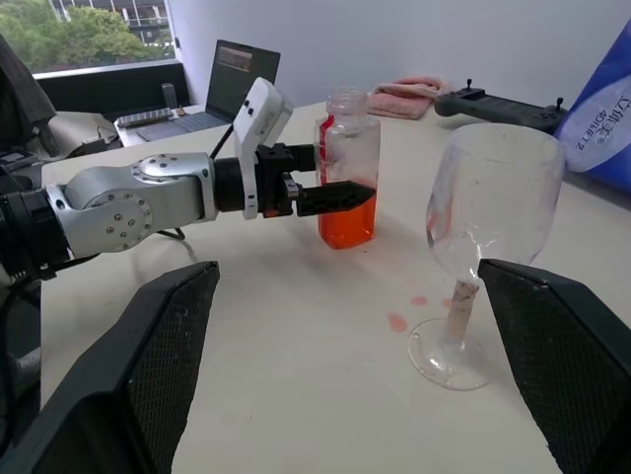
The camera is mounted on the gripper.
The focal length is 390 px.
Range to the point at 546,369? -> 3.0 in
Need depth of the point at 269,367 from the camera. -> 11.7 in
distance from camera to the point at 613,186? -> 18.1 in
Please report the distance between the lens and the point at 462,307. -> 10.9 in
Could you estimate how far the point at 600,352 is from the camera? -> 2.5 in
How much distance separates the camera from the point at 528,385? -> 3.2 in
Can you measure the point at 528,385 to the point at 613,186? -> 19.8 in
